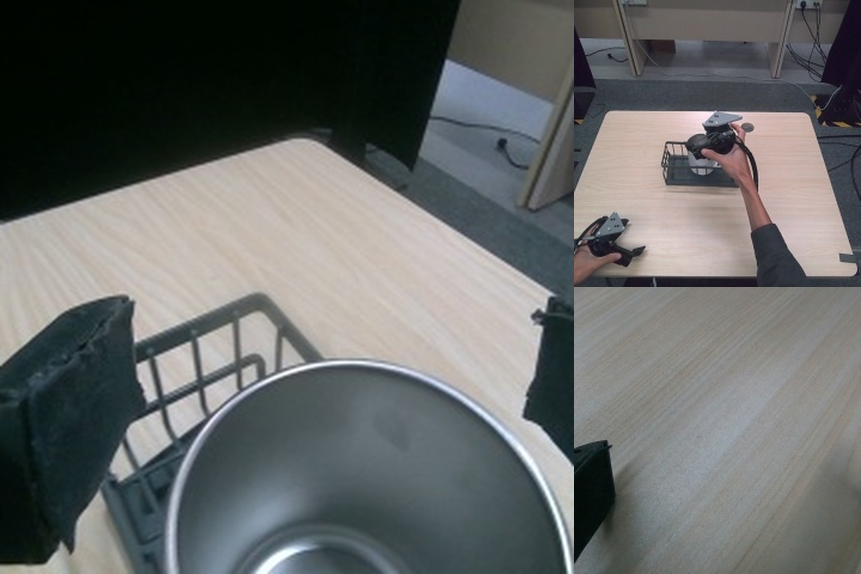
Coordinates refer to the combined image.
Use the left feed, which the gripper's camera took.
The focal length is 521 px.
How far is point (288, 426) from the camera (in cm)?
14.8
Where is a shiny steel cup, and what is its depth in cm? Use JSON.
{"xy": [369, 479], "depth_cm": 16.1}
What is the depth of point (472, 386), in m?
0.326
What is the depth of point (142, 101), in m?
0.920
